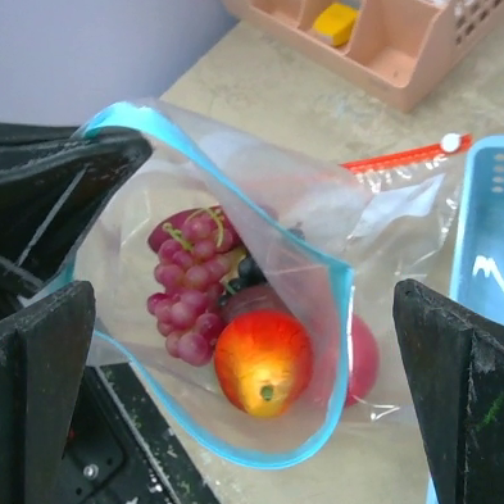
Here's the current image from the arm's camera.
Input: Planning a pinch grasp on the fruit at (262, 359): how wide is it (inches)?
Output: About 2.2 inches, judging by the image.
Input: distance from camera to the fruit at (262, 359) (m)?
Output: Its depth is about 0.252 metres.
